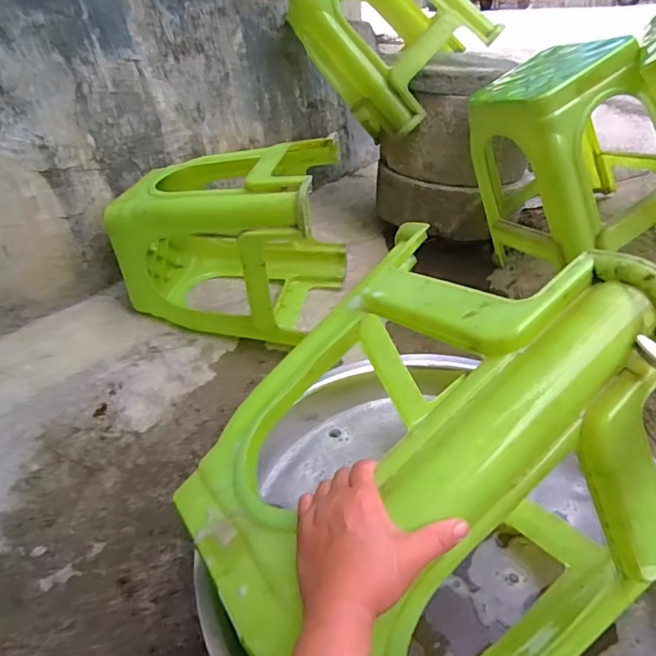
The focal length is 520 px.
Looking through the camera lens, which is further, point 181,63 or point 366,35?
point 366,35

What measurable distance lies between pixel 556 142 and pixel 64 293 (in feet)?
3.790

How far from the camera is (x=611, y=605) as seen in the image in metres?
0.585

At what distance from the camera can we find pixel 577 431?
474mm

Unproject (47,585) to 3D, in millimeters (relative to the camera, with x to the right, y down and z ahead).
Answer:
(-388, 353, 751)

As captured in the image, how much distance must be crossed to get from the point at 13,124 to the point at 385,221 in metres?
1.048

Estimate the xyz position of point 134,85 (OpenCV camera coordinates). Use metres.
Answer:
(-0.464, -0.583, 1.212)

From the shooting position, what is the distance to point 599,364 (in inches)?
18.63

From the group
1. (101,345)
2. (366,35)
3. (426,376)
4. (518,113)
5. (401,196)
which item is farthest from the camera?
(366,35)

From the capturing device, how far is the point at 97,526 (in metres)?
0.841

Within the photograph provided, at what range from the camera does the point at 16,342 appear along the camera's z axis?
1137 mm

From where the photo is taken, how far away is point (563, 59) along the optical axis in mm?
1157

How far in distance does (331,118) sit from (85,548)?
5.106 feet

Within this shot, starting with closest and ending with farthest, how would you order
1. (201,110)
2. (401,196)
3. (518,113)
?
(518,113), (201,110), (401,196)

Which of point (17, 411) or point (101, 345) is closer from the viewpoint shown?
point (17, 411)

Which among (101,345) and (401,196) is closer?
(101,345)

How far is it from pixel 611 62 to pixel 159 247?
1.109 meters

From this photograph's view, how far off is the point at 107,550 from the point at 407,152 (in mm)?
1202

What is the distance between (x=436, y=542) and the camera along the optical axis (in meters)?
0.412

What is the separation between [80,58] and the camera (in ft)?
3.578

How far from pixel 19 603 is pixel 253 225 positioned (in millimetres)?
688

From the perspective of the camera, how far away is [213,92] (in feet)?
4.619

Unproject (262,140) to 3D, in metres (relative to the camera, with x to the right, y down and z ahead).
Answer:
(-0.207, -0.597, 1.618)
